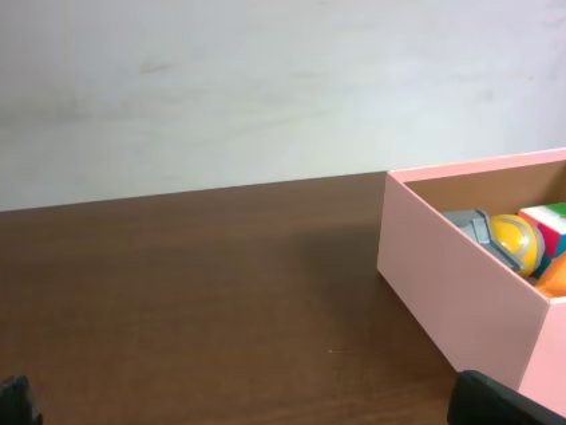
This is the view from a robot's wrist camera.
Question: Robot self-check: advance 0.2 metres in gripper direction; still short of the color cube? Write 1 for yes and 0 for no.
Answer: 1

Question: Should the TCP slide left or right to align with the color cube?
Answer: right

